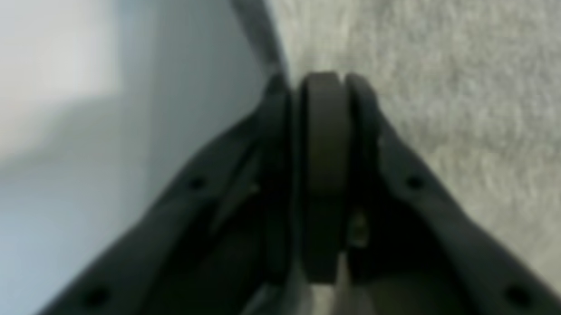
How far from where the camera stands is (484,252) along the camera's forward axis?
2.65 inches

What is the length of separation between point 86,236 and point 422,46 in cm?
8.2

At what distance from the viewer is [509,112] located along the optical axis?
0.355ft

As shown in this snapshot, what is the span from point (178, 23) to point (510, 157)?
0.080 m

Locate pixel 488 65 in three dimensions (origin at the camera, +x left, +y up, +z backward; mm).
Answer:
(-47, 21, -109)

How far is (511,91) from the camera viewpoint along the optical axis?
0.356 ft

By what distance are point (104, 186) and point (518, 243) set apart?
92mm

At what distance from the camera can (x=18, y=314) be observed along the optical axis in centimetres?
9.9

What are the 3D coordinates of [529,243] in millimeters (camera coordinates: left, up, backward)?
(-58, -20, -111)

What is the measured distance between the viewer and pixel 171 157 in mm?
107

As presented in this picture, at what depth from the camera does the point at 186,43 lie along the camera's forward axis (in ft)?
0.355

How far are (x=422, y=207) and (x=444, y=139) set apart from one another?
0.120 feet

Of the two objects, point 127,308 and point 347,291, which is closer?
point 127,308

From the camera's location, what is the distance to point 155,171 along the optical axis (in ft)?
0.348

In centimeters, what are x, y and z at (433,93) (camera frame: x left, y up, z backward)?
(-3.4, 1.4, -10.7)

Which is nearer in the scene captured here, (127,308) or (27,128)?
(127,308)

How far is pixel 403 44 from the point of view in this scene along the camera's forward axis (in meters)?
0.107

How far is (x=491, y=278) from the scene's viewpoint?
0.063m

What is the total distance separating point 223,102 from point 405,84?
0.133 feet

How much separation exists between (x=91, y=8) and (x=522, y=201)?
10.3cm
